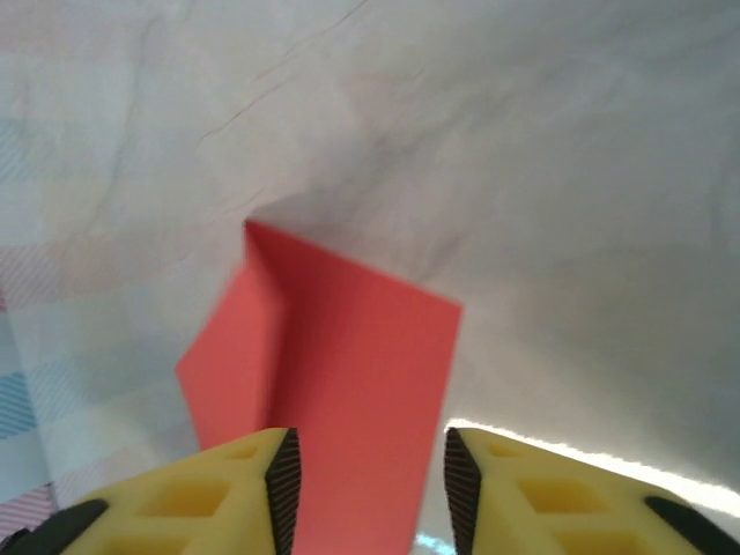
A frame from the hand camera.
the plane @ (347, 357) range from camera:
153 mm
farther object (point (342, 274) | point (711, 422)):
point (342, 274)
nearer of point (458, 214) and point (422, 421):
point (458, 214)
point (422, 421) to the plane @ (347, 357) straight line:
33 mm
camera-to-point (482, 44) distance:
100 mm
